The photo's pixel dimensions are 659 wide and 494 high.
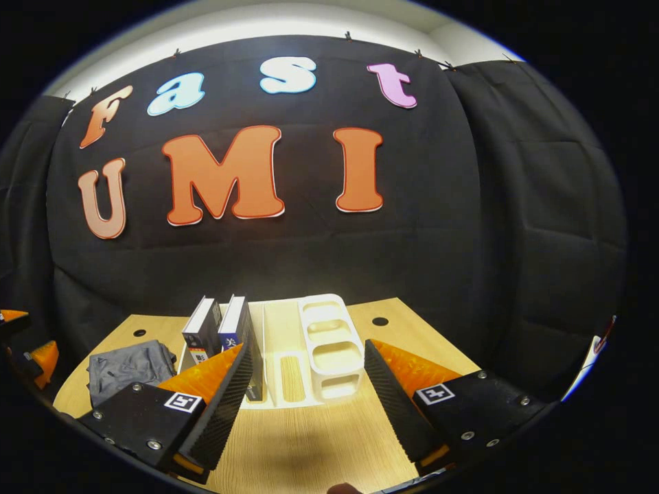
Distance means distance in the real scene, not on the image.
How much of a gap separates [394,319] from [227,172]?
73.5cm

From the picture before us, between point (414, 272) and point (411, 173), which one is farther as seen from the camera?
point (414, 272)

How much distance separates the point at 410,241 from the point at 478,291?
21.98 inches

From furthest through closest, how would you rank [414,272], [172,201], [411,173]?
[414,272] > [411,173] > [172,201]

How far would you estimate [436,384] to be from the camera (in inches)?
3.05

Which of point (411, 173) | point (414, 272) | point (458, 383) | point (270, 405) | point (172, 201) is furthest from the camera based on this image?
point (414, 272)

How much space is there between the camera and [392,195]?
721 millimetres

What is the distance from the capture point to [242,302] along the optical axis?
0.39 meters

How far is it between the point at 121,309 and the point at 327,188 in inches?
40.35

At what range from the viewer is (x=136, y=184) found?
0.48m

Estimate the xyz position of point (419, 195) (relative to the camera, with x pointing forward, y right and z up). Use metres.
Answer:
(0.745, 0.336, 0.214)

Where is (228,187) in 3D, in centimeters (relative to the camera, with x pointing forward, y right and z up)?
(57.5, -29.0, 20.1)

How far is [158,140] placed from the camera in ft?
1.52

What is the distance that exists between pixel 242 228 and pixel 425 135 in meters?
0.77

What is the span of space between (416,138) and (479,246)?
0.61 meters

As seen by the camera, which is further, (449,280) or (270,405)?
(449,280)

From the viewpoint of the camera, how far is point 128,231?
517 millimetres

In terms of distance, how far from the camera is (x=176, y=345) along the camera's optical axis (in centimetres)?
51.4

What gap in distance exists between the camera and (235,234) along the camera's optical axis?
62.6cm

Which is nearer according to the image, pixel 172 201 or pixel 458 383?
pixel 458 383

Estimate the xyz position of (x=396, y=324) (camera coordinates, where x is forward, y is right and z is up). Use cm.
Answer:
(64.0, 22.0, -27.3)

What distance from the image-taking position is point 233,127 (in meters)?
0.54

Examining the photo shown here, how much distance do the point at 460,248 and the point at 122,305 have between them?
4.892ft
